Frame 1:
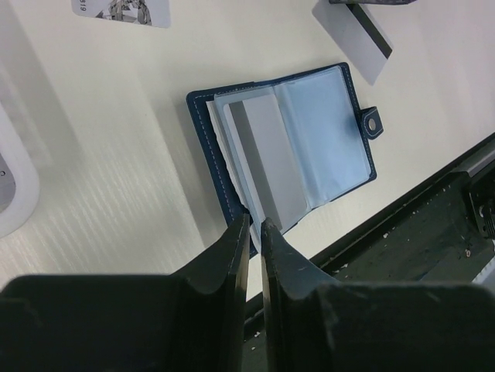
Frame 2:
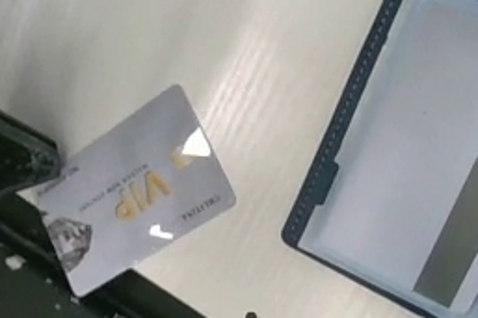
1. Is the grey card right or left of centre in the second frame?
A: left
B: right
A
